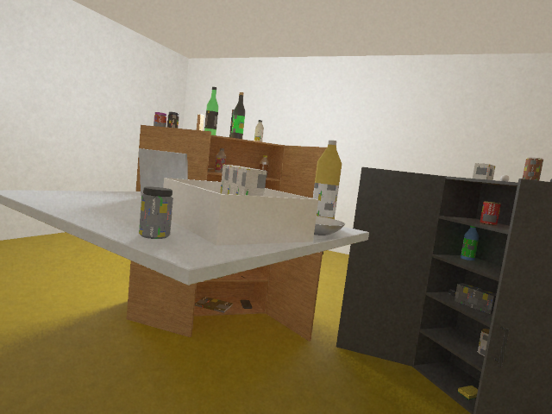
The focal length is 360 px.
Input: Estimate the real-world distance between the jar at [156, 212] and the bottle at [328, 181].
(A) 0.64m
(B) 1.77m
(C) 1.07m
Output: A
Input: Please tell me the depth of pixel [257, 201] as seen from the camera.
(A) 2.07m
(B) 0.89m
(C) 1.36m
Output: B
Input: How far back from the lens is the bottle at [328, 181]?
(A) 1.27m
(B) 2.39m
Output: A
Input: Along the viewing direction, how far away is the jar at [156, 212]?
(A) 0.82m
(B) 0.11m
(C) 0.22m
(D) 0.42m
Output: A
